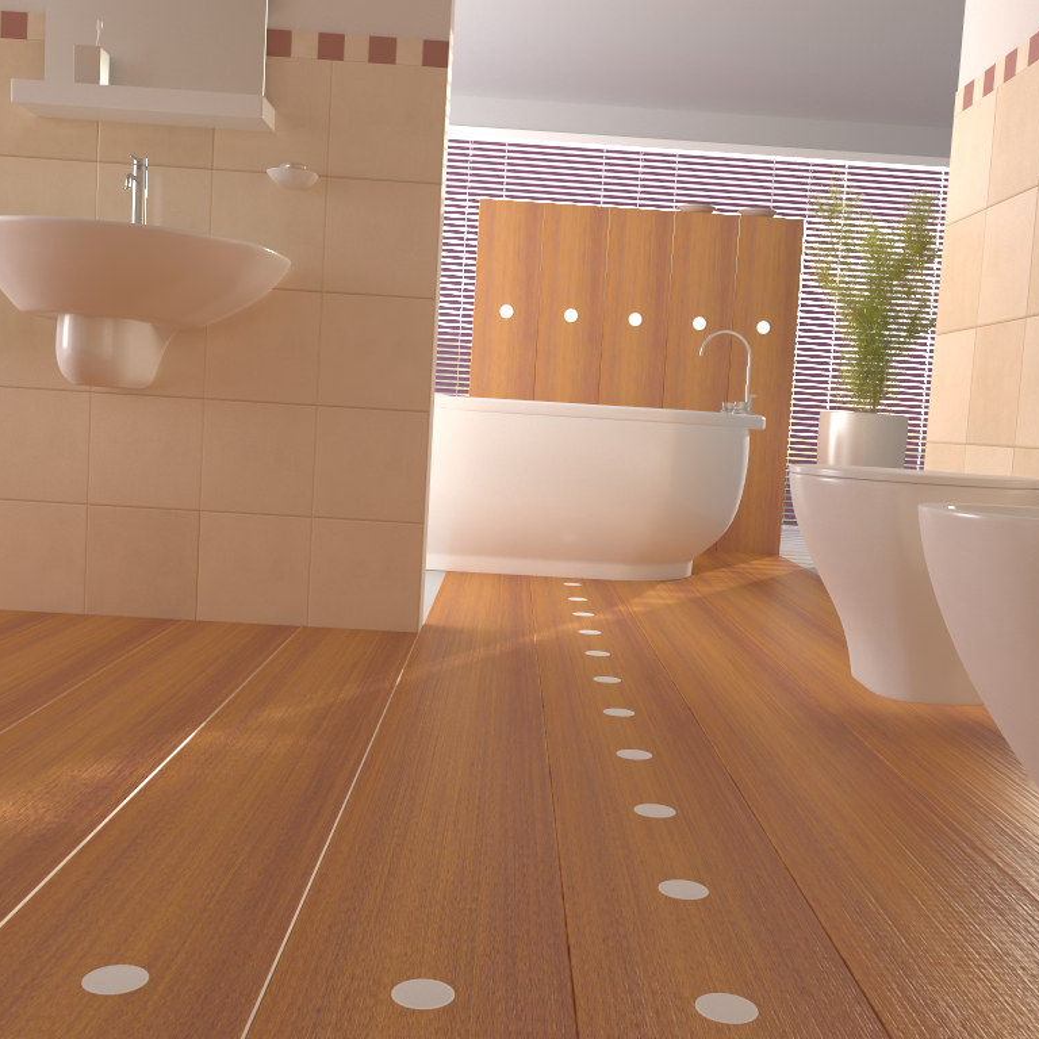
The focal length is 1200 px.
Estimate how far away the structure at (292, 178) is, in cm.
276.6
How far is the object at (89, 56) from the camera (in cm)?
270.5
